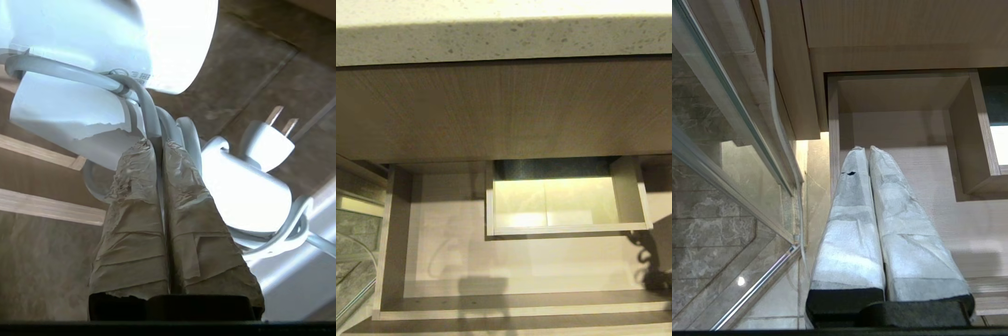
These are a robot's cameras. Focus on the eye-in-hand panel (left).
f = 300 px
Estimate the true distance between the spot at 10,145 and the spot at 314,82. Tell me briefly.
Somewhere around 37.4 cm.
How much distance separates the camera from the spot at 314,82? Tell me briefly.
Looks like 36.6 cm.
From the camera, how far is the spot at 242,89? Answer in a sentence.
It's 41.8 cm away.
